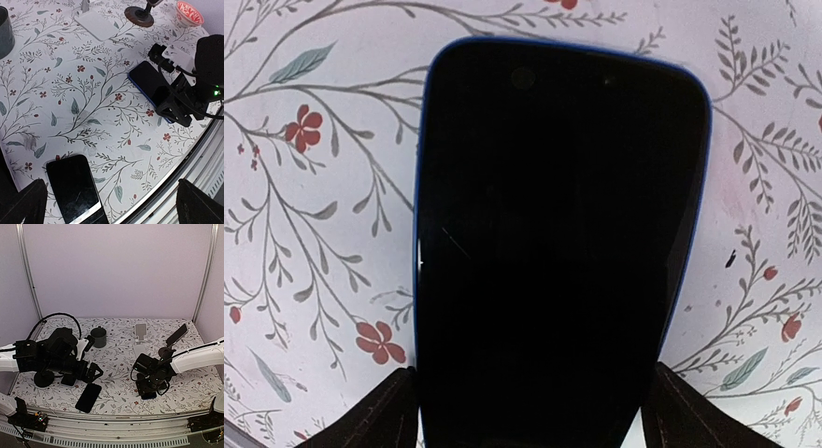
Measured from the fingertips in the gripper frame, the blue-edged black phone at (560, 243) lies 8 mm right, 47 mm up and 11 mm forward.
